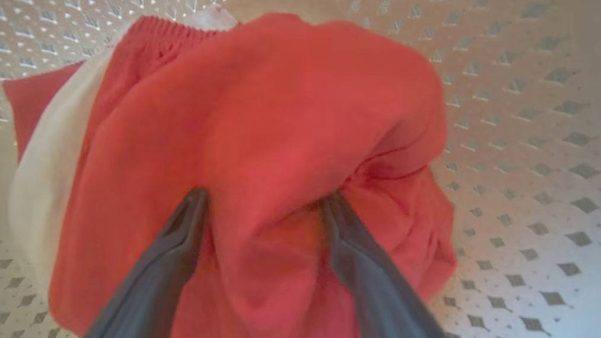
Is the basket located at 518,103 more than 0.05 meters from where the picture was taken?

yes

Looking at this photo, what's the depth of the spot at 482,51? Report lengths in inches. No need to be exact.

5 inches

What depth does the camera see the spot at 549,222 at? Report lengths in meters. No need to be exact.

0.12 meters

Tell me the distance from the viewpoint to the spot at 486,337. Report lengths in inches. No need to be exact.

5 inches

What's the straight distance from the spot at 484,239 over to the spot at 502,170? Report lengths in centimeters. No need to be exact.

4 centimeters

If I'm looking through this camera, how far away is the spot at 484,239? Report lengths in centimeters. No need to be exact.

15 centimeters

